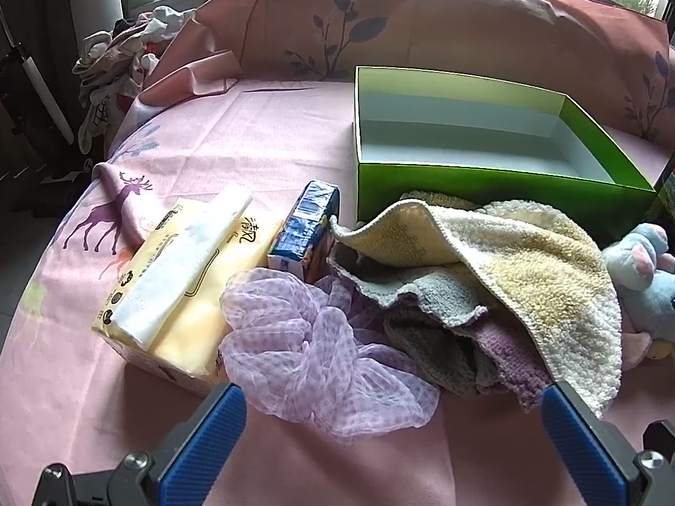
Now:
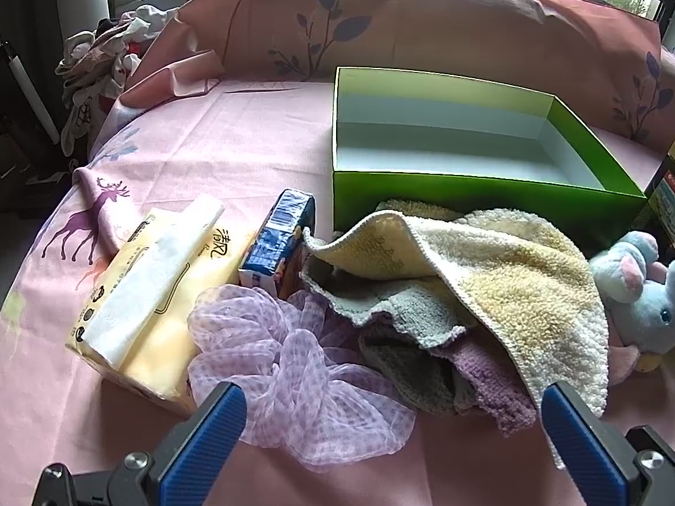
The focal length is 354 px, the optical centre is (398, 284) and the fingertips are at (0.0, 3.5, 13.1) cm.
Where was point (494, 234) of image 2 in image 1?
[512, 222]
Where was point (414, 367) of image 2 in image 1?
[437, 348]
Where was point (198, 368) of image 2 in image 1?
[230, 345]
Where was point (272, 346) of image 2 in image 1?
[303, 325]
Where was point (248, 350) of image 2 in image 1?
[280, 328]
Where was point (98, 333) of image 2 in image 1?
[127, 315]
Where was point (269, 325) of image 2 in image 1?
[299, 306]
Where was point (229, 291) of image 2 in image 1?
[260, 274]
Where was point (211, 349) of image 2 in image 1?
[243, 327]
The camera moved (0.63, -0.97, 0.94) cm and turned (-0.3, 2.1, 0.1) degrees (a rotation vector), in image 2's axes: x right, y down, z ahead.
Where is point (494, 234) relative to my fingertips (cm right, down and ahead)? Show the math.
Same point in image 1: (512, 222)
Lens distortion: too large to triangulate
Depth ≈ 19.4 cm
Right of the camera ≈ 5.5 cm
Down from the camera ≈ -2.9 cm
From the fingertips = (right, down, depth) - fingertips = (5.5, -2.9, 19.4) - (0.0, 3.5, 13.1) = (5.5, -6.4, 6.3) cm
Between the fingers? no
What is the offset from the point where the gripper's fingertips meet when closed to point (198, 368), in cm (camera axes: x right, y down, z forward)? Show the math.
Same point in image 1: (230, 345)
Lens distortion: too large to triangulate
Depth ≈ 13.4 cm
Right of the camera ≈ -8.8 cm
Down from the camera ≈ 3.7 cm
From the fingertips = (right, down, depth) - fingertips = (-8.8, 3.7, 13.4) - (0.0, 3.5, 13.1) = (-8.8, 0.2, 0.3) cm
Between the fingers? no
